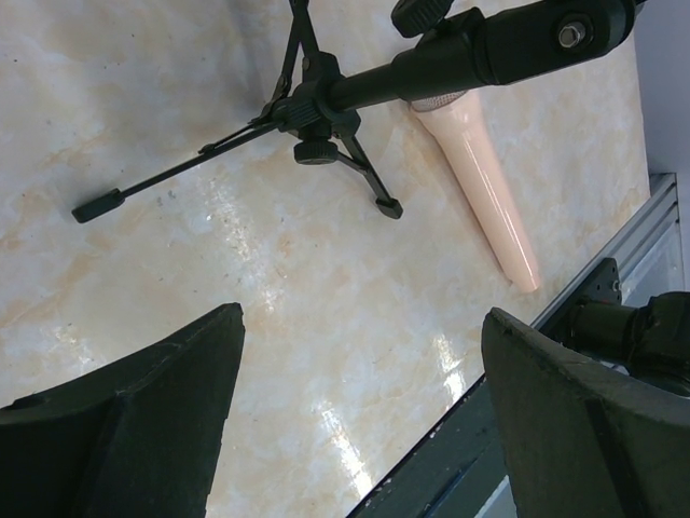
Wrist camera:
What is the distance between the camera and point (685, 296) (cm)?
Approximately 41 centimeters.
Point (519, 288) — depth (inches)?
Approximately 17 inches.
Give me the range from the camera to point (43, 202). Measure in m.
Approximately 0.21 meters.
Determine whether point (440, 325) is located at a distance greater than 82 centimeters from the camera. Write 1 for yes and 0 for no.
0
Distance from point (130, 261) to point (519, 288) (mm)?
Approximately 331 millimeters.
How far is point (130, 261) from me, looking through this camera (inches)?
Approximately 9 inches.
